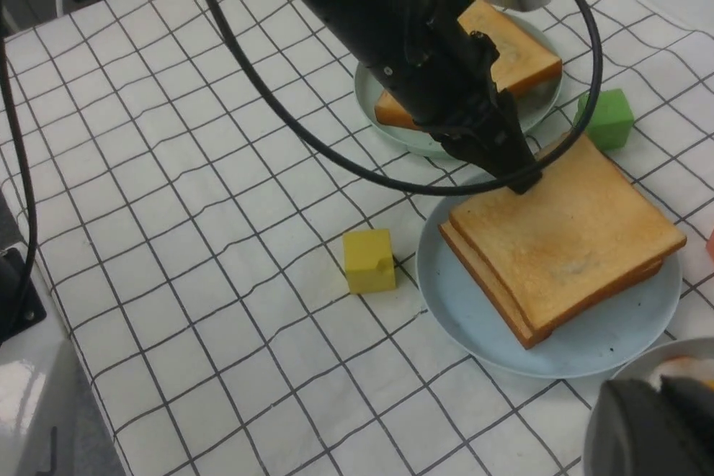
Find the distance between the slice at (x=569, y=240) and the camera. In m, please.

0.447 metres.

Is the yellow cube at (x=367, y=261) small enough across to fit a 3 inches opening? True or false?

True.

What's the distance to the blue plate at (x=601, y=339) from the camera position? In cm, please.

45.6 centimetres.

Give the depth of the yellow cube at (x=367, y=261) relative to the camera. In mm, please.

473 millimetres.

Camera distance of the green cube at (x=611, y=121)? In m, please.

0.523 metres.

